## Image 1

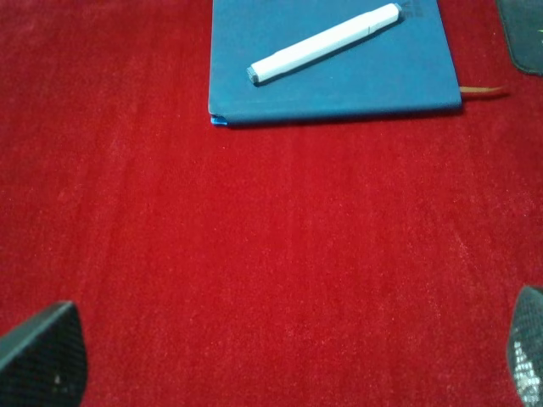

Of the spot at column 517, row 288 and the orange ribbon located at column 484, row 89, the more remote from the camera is the orange ribbon located at column 484, row 89.
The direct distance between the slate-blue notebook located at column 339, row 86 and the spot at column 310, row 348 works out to 221 mm.
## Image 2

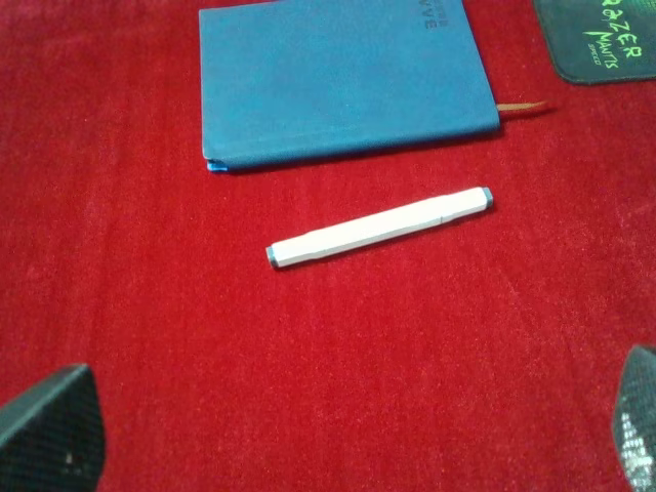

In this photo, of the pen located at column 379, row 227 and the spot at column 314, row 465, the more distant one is the pen located at column 379, row 227.
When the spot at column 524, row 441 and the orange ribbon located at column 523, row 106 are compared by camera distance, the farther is the orange ribbon located at column 523, row 106.
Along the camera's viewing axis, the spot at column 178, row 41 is 525 mm out.
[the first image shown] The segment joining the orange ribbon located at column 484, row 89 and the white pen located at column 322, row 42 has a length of 141 mm.
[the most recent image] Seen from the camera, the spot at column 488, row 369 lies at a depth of 357 mm.
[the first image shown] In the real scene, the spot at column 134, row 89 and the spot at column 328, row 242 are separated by 234 mm, point to point.
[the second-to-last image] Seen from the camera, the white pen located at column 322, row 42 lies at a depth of 448 mm.
